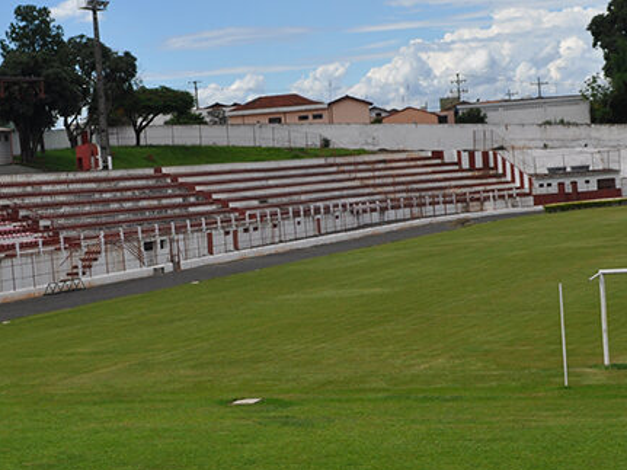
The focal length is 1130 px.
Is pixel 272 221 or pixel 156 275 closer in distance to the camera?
pixel 156 275

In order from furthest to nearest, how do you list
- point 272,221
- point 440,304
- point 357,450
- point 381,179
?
point 381,179 → point 272,221 → point 440,304 → point 357,450

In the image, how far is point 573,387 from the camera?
17.3 meters

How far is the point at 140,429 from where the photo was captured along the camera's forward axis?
16.0m

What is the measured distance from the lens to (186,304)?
33.6m

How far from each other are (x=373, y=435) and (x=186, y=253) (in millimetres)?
34657

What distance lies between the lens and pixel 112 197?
2287 inches

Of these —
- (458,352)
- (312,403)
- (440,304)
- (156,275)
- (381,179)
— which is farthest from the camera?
(381,179)

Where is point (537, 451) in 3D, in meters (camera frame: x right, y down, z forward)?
(2.63, 2.55, 13.35)

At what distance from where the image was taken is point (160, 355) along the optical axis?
23740 millimetres

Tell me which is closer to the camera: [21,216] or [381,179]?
[21,216]

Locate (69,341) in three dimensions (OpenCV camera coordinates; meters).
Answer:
(-5.91, 2.57, 27.17)

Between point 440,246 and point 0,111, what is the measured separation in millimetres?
35578

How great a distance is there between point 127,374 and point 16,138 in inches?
2267

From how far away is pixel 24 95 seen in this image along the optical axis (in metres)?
63.1

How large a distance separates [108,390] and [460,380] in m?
6.25

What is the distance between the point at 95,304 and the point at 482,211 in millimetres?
40739

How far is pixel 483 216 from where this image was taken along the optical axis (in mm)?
70742

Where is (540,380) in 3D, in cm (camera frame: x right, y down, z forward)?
(361, 232, 1811)

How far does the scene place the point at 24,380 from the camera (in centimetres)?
2185

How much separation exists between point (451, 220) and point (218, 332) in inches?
1686

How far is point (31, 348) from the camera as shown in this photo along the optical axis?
26.4 metres
